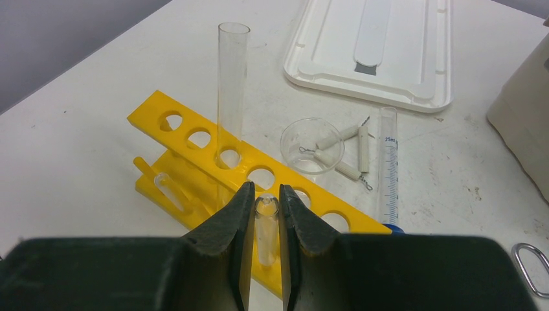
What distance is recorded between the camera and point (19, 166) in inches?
12.74

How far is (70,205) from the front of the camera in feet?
0.982

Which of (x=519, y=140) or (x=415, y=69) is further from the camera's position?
(x=415, y=69)

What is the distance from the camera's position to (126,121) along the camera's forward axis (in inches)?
13.83

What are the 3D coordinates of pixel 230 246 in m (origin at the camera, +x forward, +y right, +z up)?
(0.067, -0.010, -0.022)

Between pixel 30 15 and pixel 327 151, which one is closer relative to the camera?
pixel 327 151

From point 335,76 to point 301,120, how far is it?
8.2 cm

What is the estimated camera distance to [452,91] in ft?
1.170

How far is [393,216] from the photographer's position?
0.259 metres

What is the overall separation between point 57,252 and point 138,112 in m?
0.237

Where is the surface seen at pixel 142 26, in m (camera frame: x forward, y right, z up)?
(0.441, -0.206, 0.204)

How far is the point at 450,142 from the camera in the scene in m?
0.329

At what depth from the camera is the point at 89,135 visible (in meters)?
0.343

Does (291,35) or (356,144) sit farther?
(291,35)

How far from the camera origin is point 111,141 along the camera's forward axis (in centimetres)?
33.8

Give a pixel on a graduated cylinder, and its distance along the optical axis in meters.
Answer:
(388, 169), 0.285 meters

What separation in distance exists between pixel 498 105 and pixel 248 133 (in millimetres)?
291

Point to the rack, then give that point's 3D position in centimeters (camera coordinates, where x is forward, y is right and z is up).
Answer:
(258, 165), at (21.8, -1.1, -0.8)

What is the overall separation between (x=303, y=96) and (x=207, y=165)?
0.192 m

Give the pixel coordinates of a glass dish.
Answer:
(312, 144)
